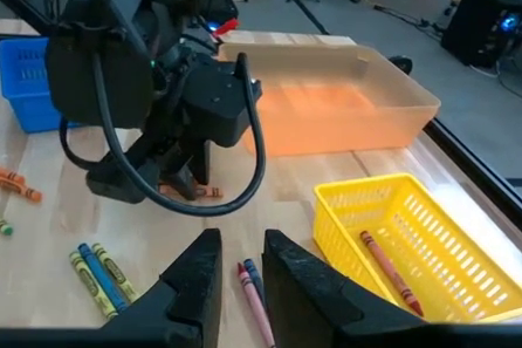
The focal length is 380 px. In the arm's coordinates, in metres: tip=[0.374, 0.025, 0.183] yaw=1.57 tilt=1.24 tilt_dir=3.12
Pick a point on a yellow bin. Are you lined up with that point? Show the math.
Yellow bin: pixel (426, 253)
Spot straight below the gripper: below the picture
Gap right in the picture ≈ 0.202 m
Gap up in the picture ≈ 0.162 m
Picture right, in the arm's axes = (cos(yaw), sin(yaw)) = (cos(1.57), sin(1.57)) = (0.001, 1.000)
Picture up, in the arm's axes = (-sin(yaw), cos(yaw)) = (-1.000, 0.001)
Move = gap right · picture right + gap up · picture up = 0.202 · (0.001, 1.000) + 0.162 · (-1.000, 0.001) = (-0.162, 0.202) m
New position = tip + move = (0.374, 0.025) + (-0.162, 0.202) = (0.212, 0.227) m
Distance to move = √((-0.162)² + 0.202²) = 0.259 m
Lined up (within 0.02 m)? 0.259 ≥ 0.02, so no
